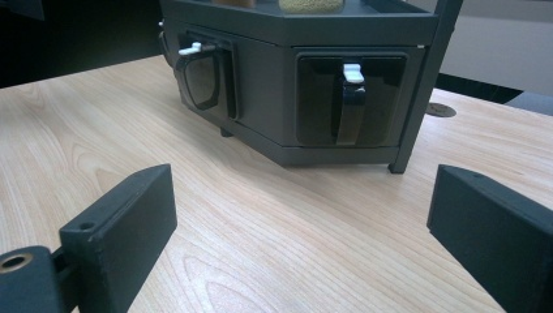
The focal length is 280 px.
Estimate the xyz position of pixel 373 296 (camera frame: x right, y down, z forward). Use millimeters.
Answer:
(66, 94, 189)

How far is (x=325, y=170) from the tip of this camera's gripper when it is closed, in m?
0.20

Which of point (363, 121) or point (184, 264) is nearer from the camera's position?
point (184, 264)

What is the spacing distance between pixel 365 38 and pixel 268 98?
0.10 meters

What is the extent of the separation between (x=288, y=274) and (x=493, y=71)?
1.52 meters

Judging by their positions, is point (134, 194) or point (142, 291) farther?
point (142, 291)

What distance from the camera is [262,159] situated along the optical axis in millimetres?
322

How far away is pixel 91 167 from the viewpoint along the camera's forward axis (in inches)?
12.14

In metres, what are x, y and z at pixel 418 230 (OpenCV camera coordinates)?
(0.120, 0.061, 0.236)

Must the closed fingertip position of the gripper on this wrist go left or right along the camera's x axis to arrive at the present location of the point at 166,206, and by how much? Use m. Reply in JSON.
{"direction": "left", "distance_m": 0.044}

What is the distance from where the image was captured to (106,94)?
0.48 metres

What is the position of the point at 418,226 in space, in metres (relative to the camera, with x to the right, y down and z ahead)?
(0.122, 0.058, 0.240)

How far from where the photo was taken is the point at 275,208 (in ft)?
0.85

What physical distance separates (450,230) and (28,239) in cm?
29.3

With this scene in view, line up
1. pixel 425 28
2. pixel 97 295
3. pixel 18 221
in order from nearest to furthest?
pixel 97 295, pixel 425 28, pixel 18 221

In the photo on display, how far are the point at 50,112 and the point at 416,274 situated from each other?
51.1cm

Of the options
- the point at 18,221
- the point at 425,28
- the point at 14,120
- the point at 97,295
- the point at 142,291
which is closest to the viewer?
the point at 97,295

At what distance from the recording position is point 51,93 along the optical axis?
1.578 ft

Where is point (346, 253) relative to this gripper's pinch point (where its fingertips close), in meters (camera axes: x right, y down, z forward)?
(0.046, 0.066, 0.105)

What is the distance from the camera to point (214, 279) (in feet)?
0.65

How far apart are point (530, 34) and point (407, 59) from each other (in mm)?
1352

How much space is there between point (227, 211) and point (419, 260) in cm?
16.0

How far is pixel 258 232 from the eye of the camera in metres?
0.23

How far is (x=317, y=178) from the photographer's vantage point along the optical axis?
29.5 cm

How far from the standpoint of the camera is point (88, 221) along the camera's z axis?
0.06 meters

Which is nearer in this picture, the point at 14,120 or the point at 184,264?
the point at 184,264

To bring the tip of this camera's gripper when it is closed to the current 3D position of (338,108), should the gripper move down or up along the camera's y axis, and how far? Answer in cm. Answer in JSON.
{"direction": "up", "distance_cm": 4.8}
